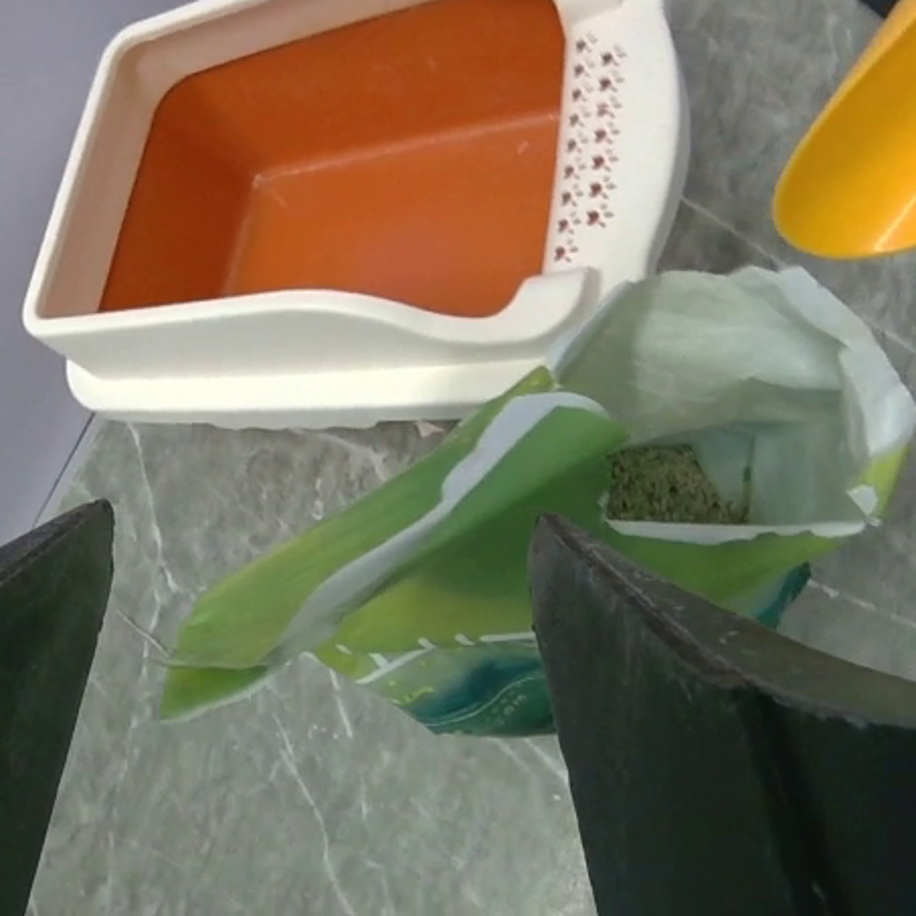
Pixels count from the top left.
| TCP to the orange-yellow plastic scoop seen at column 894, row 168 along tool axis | 3.8 inches |
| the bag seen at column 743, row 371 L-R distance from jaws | right: 5.0 inches |
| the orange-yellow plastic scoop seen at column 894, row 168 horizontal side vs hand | right |
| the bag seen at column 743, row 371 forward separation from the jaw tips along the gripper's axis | 3.7 inches |
